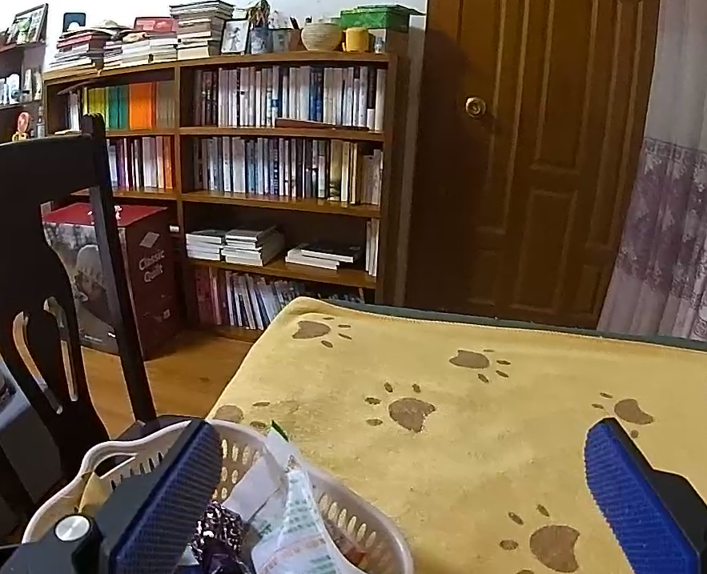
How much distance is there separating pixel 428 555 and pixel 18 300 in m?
0.611

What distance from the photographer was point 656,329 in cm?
136.1

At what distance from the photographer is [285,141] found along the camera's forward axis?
5.573 ft

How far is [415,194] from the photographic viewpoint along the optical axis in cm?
181.3

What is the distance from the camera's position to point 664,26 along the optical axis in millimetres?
1137

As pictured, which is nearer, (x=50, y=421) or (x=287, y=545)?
(x=287, y=545)

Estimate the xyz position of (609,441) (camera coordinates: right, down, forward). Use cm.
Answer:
(5.6, 3.4, 9.4)

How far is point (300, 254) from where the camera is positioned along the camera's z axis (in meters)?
1.862

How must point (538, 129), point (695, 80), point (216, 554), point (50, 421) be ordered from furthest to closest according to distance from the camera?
point (538, 129) → point (695, 80) → point (50, 421) → point (216, 554)

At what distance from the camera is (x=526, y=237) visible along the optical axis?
1.759 m

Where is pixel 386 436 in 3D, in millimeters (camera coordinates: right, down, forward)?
(25, 121, 387)

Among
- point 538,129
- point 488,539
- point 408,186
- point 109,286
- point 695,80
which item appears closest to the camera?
point 488,539

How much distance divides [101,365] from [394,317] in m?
1.601

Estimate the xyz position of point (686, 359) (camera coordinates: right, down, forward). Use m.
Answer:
(0.404, 0.089, 0.499)

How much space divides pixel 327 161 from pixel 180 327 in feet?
3.021

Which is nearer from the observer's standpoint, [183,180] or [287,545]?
[287,545]

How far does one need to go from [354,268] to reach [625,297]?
97.2 centimetres

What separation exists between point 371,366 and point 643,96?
62.44 inches

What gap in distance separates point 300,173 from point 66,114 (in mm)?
1265

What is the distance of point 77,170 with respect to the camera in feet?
2.148

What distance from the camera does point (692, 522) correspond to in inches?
2.54

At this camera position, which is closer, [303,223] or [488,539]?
[488,539]

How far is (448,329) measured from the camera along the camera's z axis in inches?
21.79
